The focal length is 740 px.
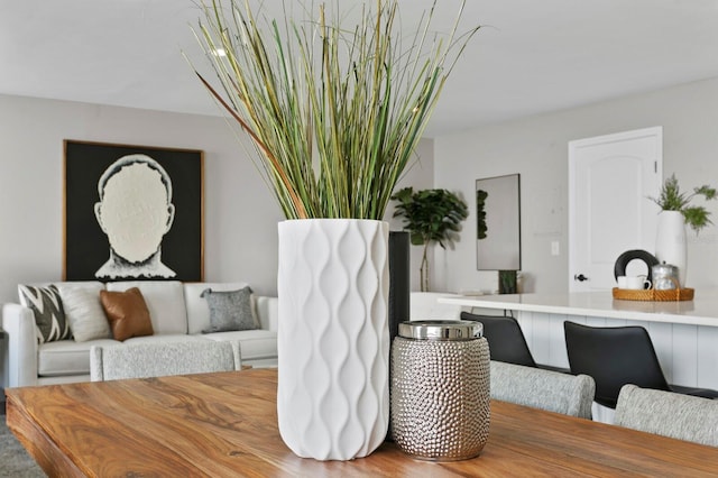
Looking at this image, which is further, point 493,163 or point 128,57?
point 493,163

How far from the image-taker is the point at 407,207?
7.82 metres

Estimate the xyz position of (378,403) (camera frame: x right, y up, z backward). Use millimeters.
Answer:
(27, -225, -1021)

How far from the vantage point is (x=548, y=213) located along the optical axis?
22.6 feet

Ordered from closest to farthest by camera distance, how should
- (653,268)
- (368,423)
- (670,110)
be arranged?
1. (368,423)
2. (653,268)
3. (670,110)

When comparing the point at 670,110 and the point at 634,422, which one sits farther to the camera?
the point at 670,110

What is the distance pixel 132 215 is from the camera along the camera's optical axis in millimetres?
6469

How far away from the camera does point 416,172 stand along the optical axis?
26.6 ft

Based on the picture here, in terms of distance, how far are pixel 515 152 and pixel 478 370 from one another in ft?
21.1

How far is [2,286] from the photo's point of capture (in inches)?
233

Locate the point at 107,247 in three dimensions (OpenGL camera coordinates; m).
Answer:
(-2.15, -0.07, -6.35)

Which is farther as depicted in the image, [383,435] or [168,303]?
[168,303]

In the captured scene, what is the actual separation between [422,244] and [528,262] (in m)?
1.19

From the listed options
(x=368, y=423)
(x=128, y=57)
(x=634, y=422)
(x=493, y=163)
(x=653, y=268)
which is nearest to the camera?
(x=368, y=423)

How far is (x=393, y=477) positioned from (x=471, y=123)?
6.73 m

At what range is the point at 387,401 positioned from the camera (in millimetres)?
1039

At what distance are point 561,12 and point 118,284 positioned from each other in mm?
4034

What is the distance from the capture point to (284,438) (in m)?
1.04

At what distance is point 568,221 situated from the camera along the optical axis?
668 cm

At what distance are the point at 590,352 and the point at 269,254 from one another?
4.69 meters

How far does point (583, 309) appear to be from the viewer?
288cm

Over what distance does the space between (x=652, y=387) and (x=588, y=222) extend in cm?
402

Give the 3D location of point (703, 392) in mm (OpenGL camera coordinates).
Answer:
(1228, -545, -2652)
